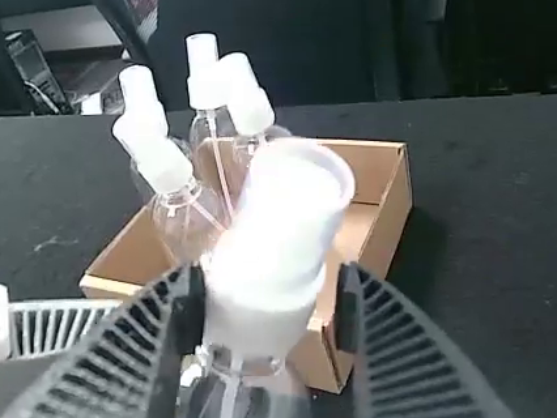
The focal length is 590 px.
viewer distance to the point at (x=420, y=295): 34.8 cm.
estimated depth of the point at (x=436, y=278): 35.3 cm.
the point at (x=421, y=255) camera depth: 36.8 cm.
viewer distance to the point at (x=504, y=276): 34.3 cm.
